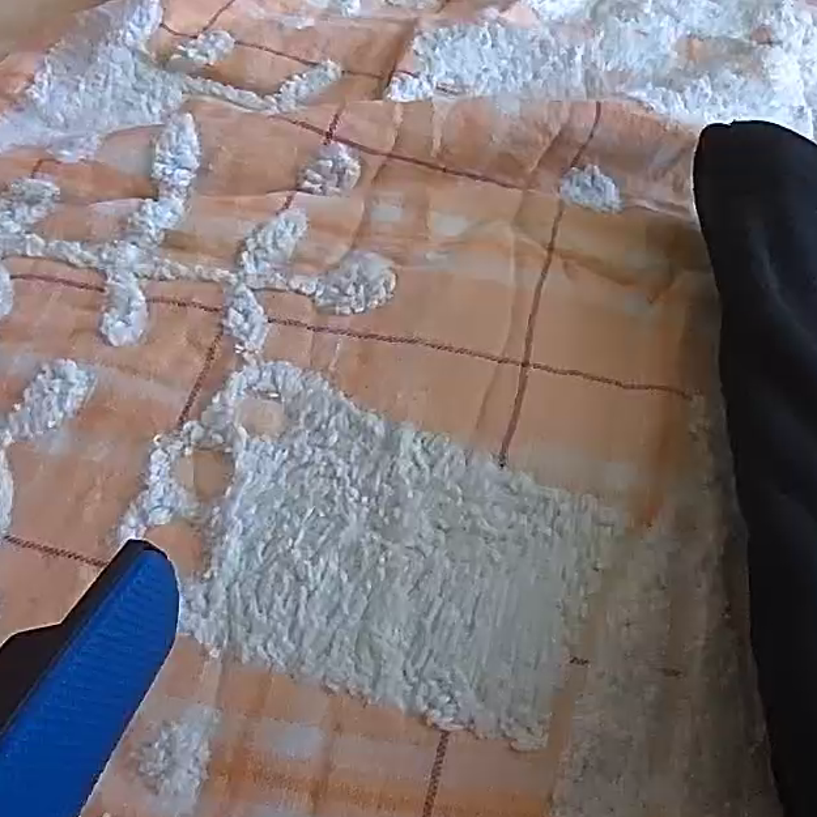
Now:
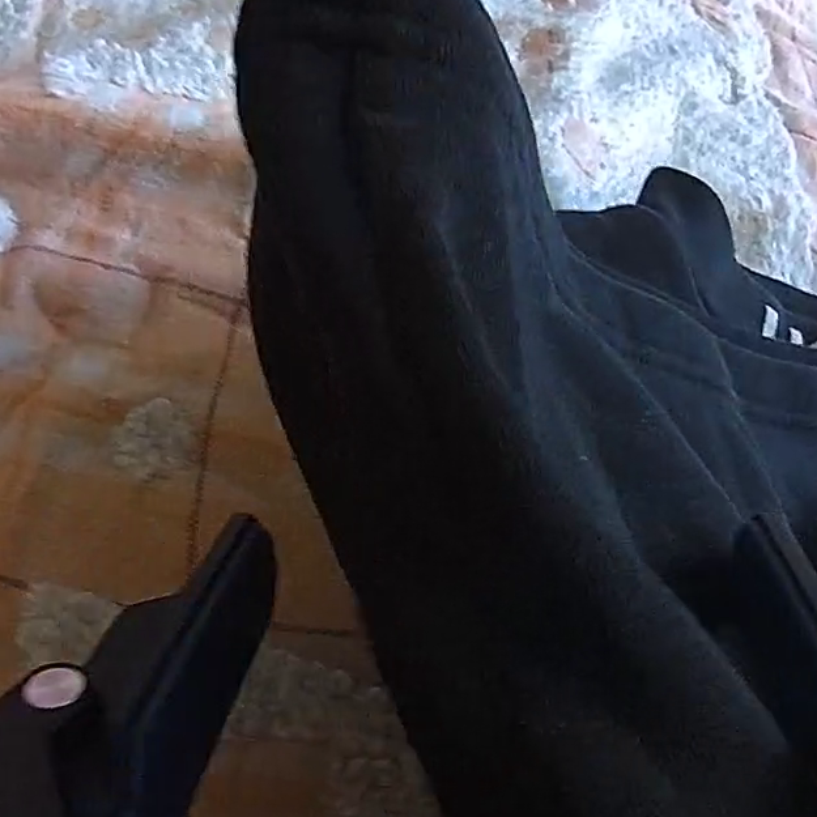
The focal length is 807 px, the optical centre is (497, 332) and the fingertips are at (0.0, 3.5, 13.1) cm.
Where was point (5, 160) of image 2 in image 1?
[616, 150]
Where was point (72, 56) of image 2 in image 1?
[637, 92]
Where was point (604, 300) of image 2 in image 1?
out of view
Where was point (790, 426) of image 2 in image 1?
out of view
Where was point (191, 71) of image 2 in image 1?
[711, 108]
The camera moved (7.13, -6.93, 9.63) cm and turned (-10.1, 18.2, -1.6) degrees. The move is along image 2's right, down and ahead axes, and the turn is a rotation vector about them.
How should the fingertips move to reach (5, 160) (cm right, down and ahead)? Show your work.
In image 1: (616, 150)
Lens distortion: too large to triangulate
Depth by eye ≈ 15.6 cm
Right of the camera ≈ -11.2 cm
Down from the camera ≈ -3.9 cm
Offset = (right, down, depth) − fingertips = (-11.2, -3.9, 15.6) − (0.0, 3.5, 13.1) = (-11.2, -7.4, 2.5) cm
Between the fingers? no
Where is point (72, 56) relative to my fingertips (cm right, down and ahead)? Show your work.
In image 1: (637, 92)
Lens distortion: too large to triangulate
Depth by eye ≈ 17.6 cm
Right of the camera ≈ -10.8 cm
Down from the camera ≈ -7.0 cm
Offset = (right, down, depth) − fingertips = (-10.8, -7.0, 17.6) − (0.0, 3.5, 13.1) = (-10.8, -10.5, 4.5) cm
Between the fingers? no
